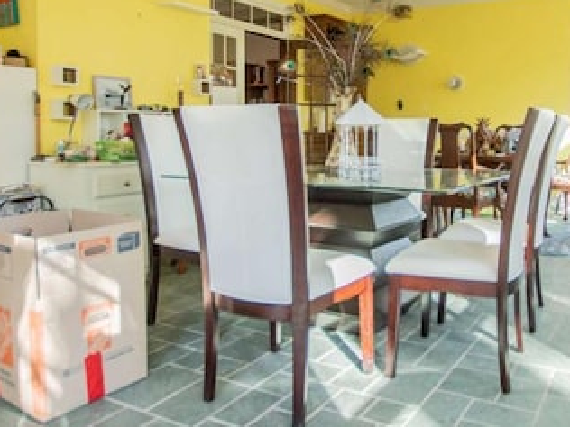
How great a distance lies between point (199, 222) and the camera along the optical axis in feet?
6.74

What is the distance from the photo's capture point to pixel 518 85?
671cm

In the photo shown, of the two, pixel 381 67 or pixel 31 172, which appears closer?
pixel 31 172

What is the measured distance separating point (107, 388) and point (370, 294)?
1.01m

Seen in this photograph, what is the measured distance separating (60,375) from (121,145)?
7.59 ft

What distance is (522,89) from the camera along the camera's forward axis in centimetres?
669

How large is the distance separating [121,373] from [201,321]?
0.74 m

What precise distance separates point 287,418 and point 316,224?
1035mm

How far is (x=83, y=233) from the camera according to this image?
2076 millimetres

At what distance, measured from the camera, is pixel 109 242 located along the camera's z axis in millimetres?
2141

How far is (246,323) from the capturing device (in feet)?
9.56

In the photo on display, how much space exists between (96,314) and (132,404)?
34 cm

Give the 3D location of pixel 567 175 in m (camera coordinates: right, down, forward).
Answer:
(2.97, -0.38, 5.37)

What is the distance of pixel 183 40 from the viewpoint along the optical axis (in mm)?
4727

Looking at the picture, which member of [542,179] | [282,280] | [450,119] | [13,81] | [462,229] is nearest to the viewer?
[282,280]

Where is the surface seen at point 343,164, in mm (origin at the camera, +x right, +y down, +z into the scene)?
(329, -270, 2992)

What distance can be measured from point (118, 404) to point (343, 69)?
1.91 m

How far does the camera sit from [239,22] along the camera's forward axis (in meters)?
6.16

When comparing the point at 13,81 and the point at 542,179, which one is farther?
the point at 13,81

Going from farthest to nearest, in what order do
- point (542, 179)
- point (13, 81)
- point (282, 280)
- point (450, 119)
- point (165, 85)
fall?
point (450, 119)
point (165, 85)
point (13, 81)
point (542, 179)
point (282, 280)

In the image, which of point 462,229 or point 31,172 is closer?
point 462,229

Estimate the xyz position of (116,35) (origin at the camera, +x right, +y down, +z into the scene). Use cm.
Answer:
(-123, -135, 424)

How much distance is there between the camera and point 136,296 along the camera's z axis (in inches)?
89.1
